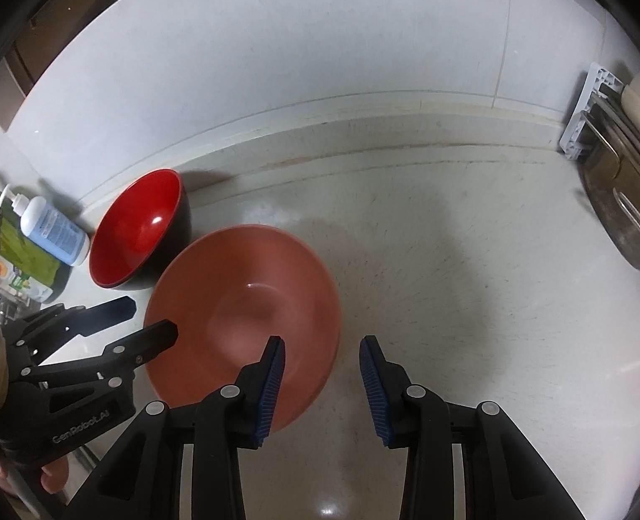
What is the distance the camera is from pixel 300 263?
14.8cm

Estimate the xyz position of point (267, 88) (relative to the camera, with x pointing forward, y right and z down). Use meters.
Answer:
(0.192, -0.047, -0.155)

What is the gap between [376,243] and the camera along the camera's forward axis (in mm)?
198

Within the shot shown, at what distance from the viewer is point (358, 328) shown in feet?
0.56

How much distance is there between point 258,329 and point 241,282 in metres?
0.03

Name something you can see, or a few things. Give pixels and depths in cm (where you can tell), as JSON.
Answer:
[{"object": "green bottle", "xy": [21, 253]}, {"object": "white pump bottle", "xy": [54, 232]}, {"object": "pale countertop", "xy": [465, 279], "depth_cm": 17.2}]

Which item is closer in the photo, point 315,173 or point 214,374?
point 214,374

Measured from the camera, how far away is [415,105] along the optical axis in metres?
0.21

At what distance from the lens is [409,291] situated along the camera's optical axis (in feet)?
0.57

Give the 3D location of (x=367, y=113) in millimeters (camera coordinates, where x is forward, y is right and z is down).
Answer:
(215, 45, -141)

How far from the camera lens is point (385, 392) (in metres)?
0.08

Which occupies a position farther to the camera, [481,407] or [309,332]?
[309,332]

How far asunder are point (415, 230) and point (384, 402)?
154mm

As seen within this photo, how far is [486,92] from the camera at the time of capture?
0.19 metres

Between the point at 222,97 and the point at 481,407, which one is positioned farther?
the point at 222,97

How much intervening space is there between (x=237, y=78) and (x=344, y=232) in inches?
6.61

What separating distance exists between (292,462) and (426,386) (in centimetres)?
10.2

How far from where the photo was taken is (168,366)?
0.13 m
